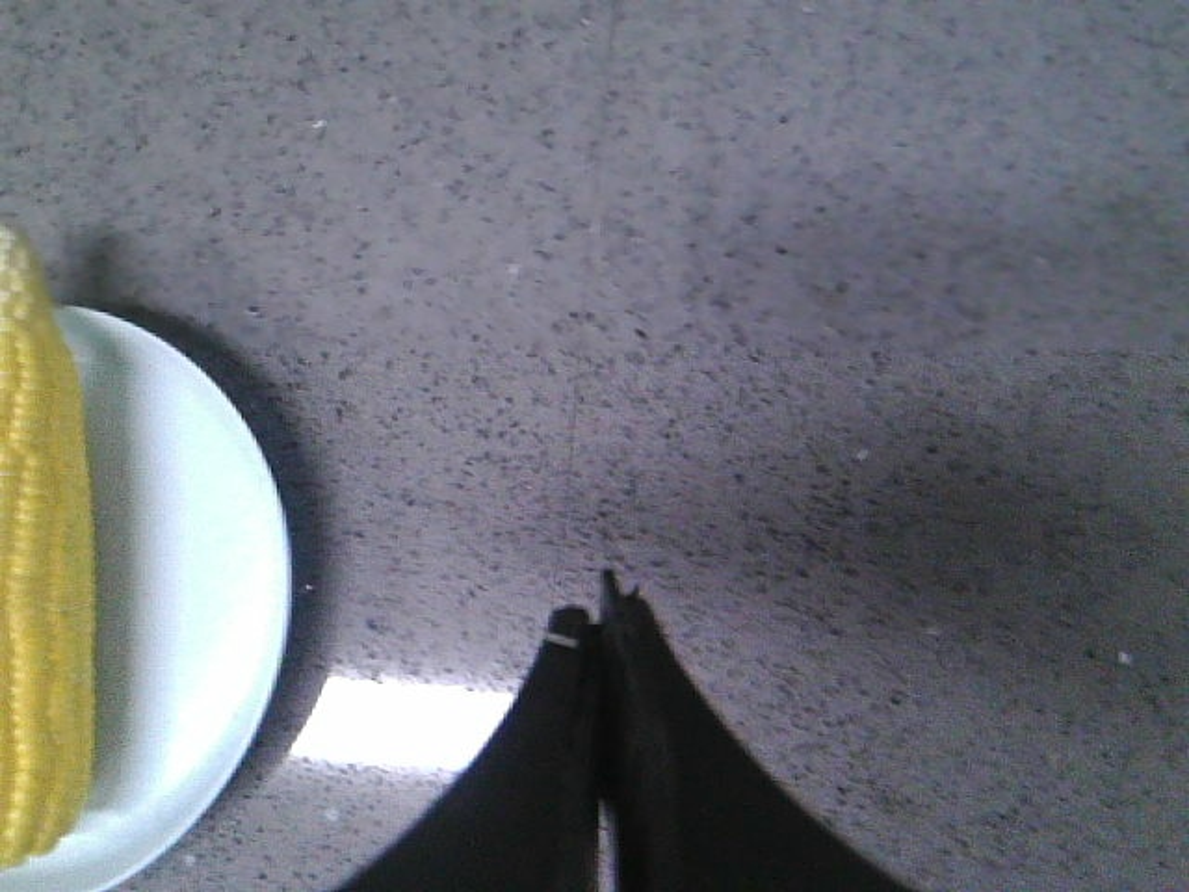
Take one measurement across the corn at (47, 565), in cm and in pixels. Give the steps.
Physical size: about 15.9 cm
Endpoints: (47, 288), (47, 850)
Size in the image = 850 - 288 = 562 px
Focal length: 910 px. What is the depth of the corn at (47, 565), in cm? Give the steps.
Depth = focal length * physical size / size in the image = 910 * 15.9 / 562 = 25.7 cm
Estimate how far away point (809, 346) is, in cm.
27.9
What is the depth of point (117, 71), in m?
0.32
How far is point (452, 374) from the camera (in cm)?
29.0
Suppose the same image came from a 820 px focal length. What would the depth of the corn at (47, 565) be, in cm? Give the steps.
Depth = focal length * physical size / size in the image = 820 * 15.9 / 562 = 23.2 cm
